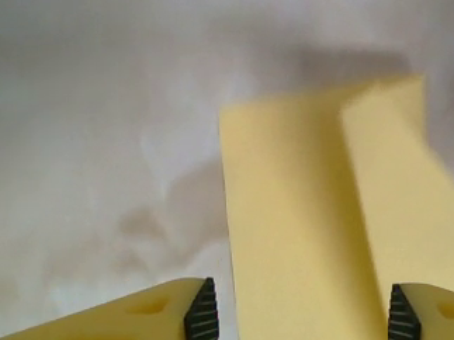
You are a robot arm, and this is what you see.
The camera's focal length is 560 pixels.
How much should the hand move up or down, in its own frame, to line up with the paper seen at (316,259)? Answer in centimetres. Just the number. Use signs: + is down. 6.1
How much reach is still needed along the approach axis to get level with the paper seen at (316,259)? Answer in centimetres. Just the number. 8.1
